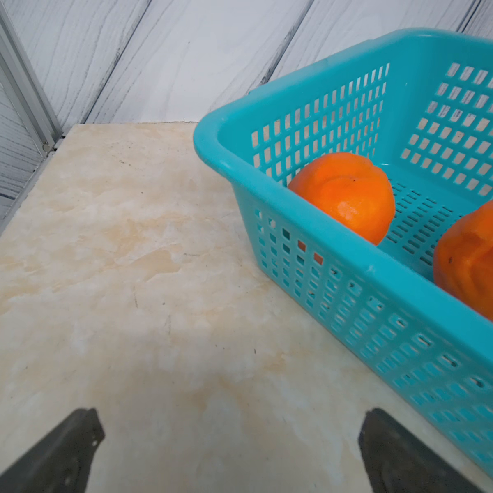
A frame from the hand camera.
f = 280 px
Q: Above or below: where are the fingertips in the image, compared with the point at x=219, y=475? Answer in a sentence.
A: The fingertips appear above the point at x=219, y=475 in the image.
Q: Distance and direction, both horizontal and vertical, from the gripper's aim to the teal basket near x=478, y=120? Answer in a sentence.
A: The offset is 21.3 centimeters right and 8.3 centimeters up.
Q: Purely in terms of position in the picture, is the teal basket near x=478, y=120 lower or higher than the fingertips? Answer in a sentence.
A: In the picture, the teal basket near x=478, y=120 appears higher than the fingertips.
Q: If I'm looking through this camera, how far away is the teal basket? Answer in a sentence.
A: The camera is 22.8 centimeters from the teal basket.
